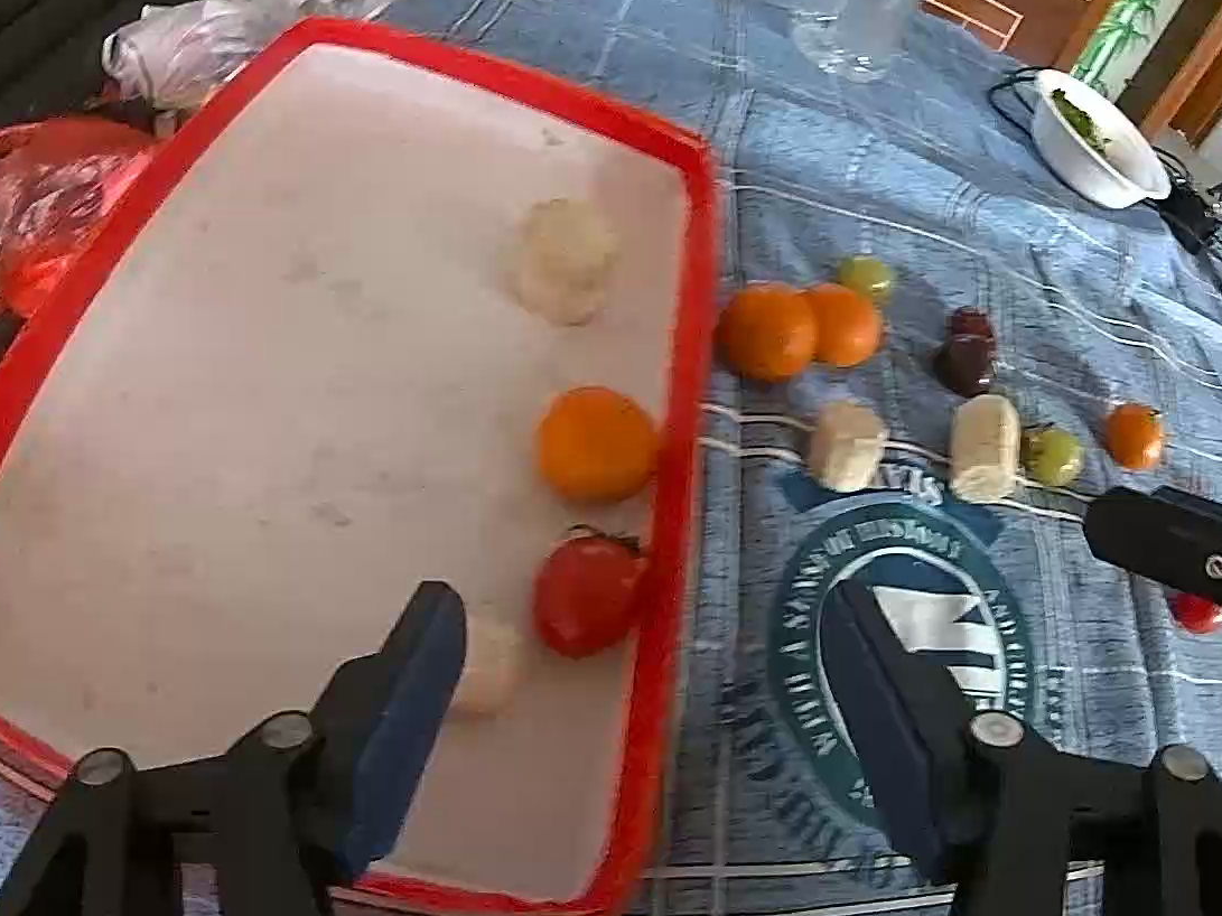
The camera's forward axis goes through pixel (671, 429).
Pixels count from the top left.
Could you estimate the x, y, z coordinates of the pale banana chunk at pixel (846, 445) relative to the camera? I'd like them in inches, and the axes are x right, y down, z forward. [2.7, 0.4, 9.0]
